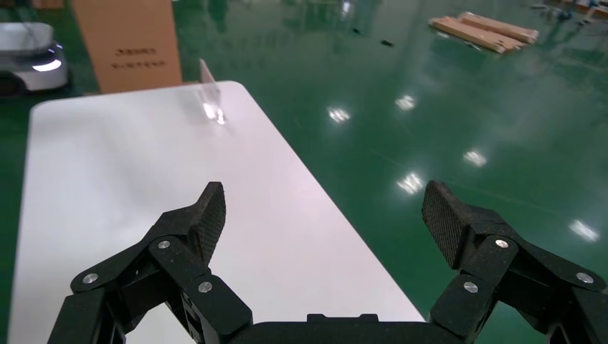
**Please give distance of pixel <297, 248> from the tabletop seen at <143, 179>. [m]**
About 0.380 m, straight-line.

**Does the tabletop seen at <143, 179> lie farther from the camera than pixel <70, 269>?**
Yes

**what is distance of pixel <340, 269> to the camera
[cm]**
Around 57.5 cm.

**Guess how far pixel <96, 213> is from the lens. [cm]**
It's 62.4 cm away.

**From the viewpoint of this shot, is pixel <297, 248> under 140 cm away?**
Yes

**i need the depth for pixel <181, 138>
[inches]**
That's 31.4 in.

